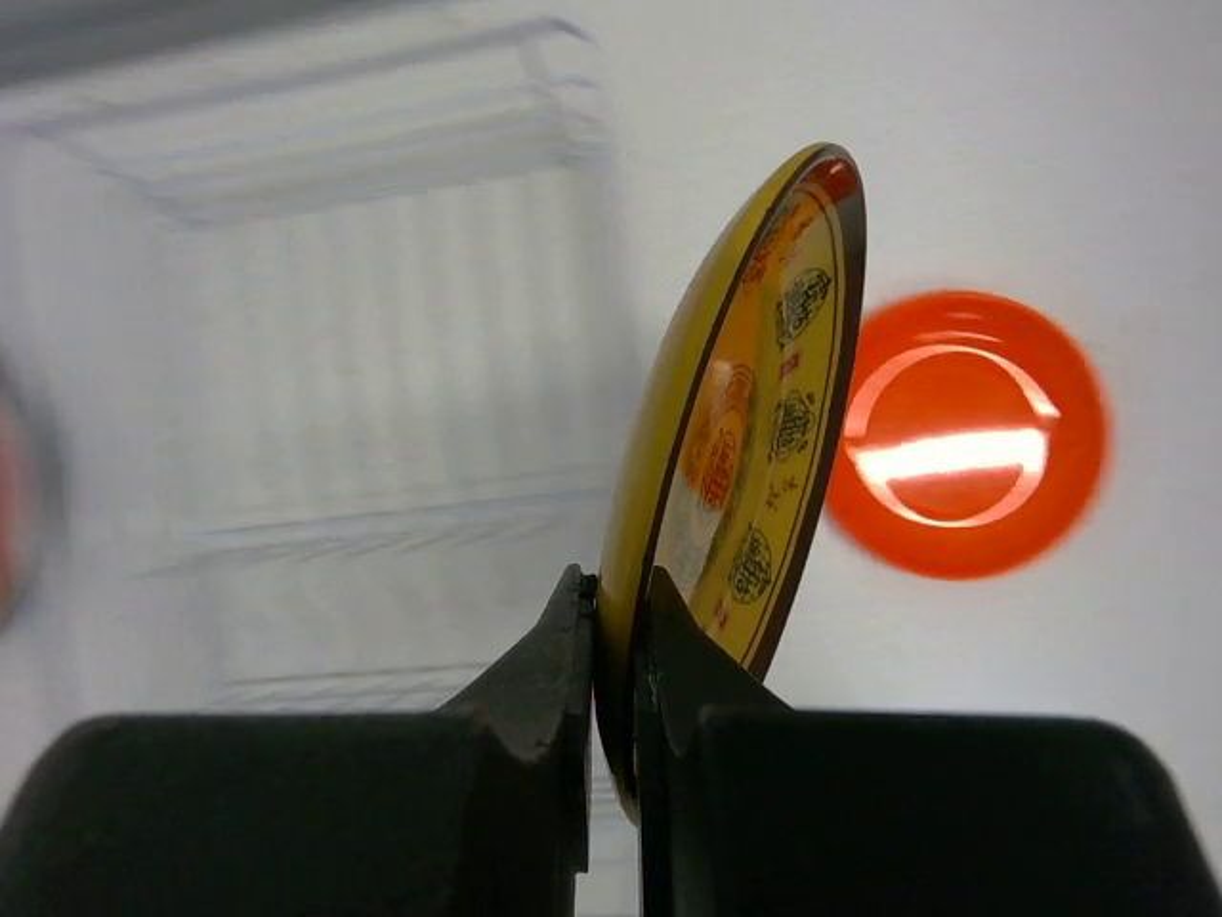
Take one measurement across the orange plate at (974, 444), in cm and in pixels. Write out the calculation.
Real size ≈ 15.5 cm
Edges: (947, 577), (1002, 298)
Size in pixels = √((1002 − 947)² + (577 − 298)²) = 284 px
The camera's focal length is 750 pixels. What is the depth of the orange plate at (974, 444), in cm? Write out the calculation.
Depth = focal length × real size / size in pixels = 750 × 15.5 / 284 = 40.9 cm
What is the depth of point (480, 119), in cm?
43.6
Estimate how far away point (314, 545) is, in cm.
46.2
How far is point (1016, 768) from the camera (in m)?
0.033
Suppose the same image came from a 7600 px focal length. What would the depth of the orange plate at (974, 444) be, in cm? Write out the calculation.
Depth = focal length × real size / size in pixels = 7600 × 15.5 / 284 = 414.8 cm
